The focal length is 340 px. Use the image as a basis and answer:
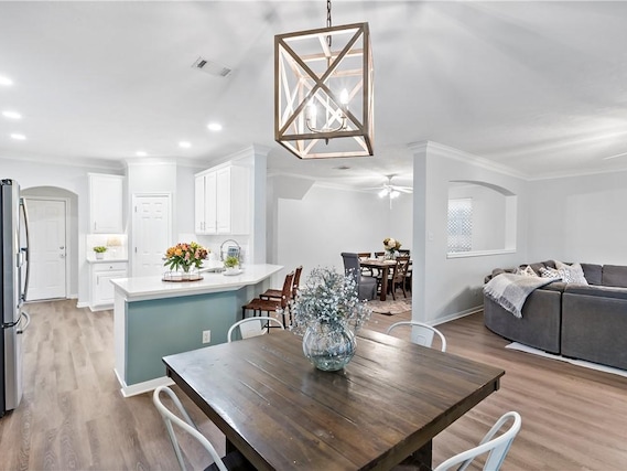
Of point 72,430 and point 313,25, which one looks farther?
point 72,430

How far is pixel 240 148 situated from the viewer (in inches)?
194

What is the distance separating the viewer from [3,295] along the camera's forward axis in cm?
254

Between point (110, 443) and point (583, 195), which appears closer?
point (110, 443)

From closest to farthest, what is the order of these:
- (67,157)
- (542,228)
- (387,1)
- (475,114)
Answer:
(387,1)
(475,114)
(67,157)
(542,228)

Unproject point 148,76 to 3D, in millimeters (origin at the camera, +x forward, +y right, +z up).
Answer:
(2683, -1290, 1239)

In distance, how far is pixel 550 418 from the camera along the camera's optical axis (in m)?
2.47

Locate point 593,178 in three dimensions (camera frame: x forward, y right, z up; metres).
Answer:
(6.20, 5.18, 1.06)

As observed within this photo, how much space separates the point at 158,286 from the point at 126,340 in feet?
1.61

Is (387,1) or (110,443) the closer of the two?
(387,1)

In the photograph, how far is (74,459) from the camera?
208 centimetres

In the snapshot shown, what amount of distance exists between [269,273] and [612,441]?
316 cm

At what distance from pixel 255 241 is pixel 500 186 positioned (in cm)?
448

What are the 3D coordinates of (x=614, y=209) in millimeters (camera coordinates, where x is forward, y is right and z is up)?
(6008, 5402, 473)

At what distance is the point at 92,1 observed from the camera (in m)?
1.81

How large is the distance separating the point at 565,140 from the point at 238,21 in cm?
439

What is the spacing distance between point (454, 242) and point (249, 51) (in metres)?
7.47

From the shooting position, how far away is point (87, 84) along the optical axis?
2.84m

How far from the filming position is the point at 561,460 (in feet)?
6.60

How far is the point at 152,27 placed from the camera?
2.02m

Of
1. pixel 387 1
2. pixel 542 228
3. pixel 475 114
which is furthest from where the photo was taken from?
pixel 542 228

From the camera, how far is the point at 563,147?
465 cm

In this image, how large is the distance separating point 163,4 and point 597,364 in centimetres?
481
